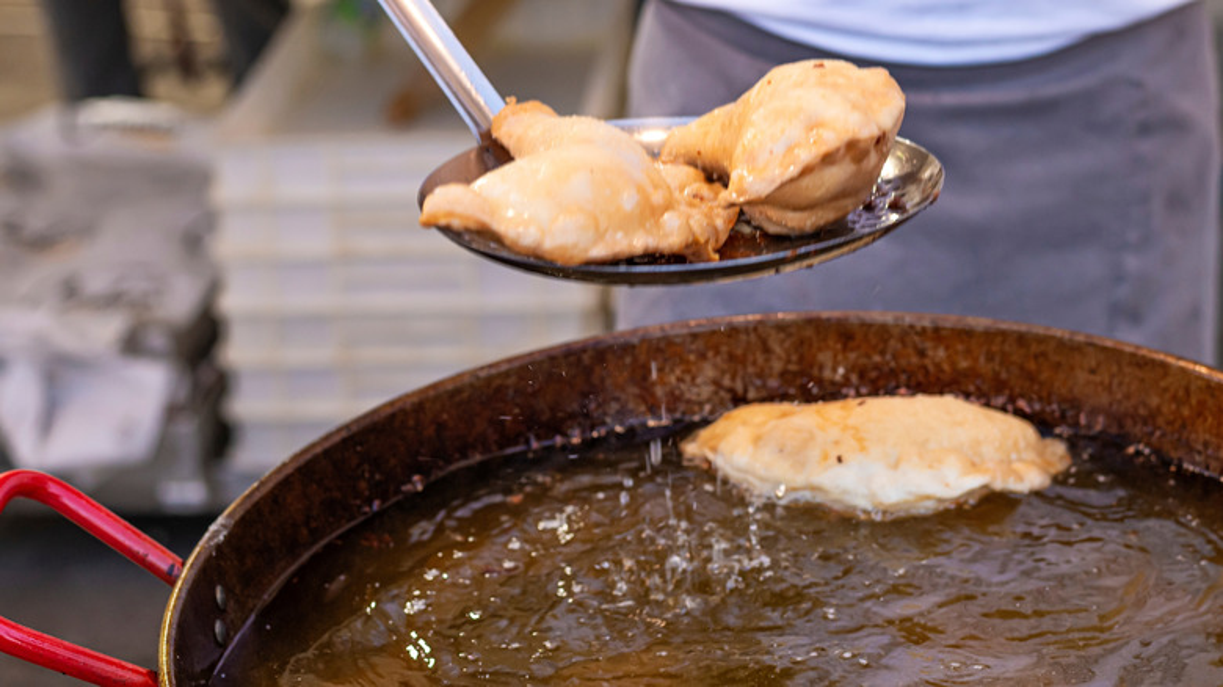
From one end to the other, the fried empanada located at column 878, row 452 is roughly 13.5 centimetres.
The fried empanada located at column 878, row 452 appears at a camera distance of 62.9 centimetres.
